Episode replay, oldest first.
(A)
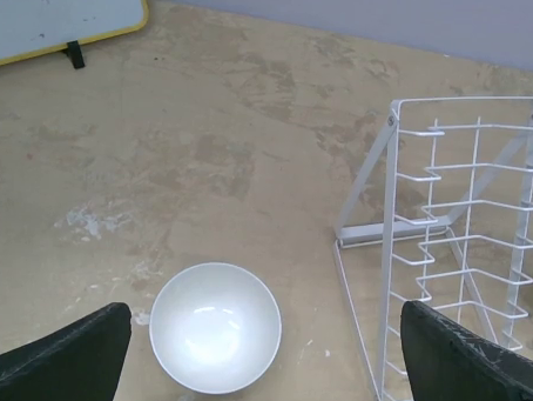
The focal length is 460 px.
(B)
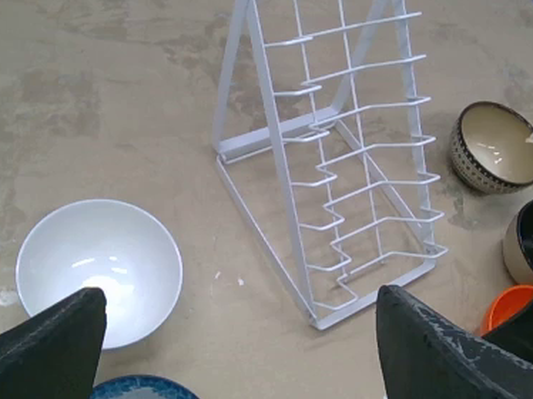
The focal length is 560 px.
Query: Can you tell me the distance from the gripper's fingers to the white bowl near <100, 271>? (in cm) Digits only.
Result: 31.9
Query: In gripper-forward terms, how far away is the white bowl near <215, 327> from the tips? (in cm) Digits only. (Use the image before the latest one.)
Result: 15.1
